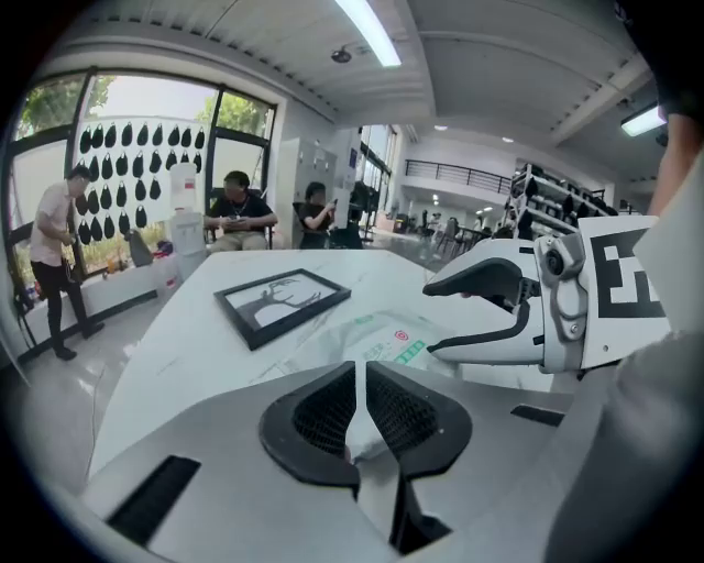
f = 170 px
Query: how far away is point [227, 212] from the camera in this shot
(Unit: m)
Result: 1.298 m.
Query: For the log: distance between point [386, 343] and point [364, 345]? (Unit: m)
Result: 0.025 m.
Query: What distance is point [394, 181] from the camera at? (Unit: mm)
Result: 5544 mm.
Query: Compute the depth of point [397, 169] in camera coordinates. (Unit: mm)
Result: 5366 mm.
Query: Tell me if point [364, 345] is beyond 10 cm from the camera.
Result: Yes.
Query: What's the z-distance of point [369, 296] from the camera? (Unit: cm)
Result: 34.2 cm.
